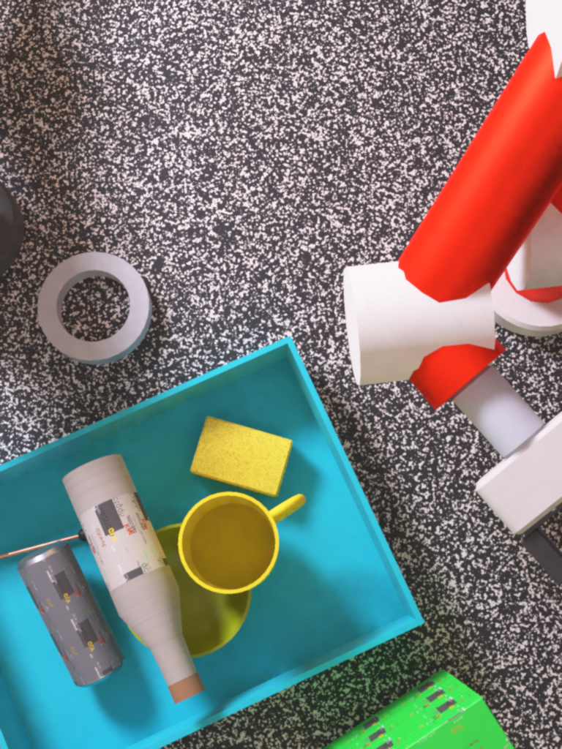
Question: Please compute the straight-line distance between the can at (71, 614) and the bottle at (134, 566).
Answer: Approx. 87 millimetres

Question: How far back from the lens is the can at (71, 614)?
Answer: Approx. 969 millimetres

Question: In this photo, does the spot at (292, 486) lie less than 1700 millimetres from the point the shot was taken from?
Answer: Yes

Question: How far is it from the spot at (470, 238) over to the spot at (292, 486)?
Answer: Approx. 351 millimetres

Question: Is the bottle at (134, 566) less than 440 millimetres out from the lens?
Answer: No

